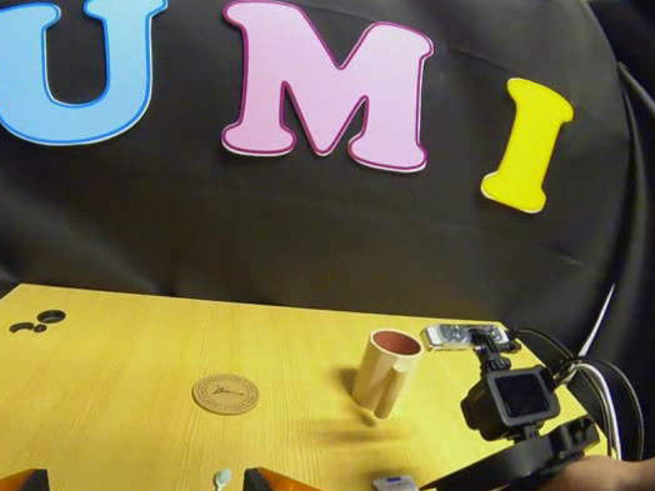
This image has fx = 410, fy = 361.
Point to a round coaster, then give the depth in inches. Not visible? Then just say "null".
column 225, row 394, 18 inches

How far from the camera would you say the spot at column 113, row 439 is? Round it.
13 inches

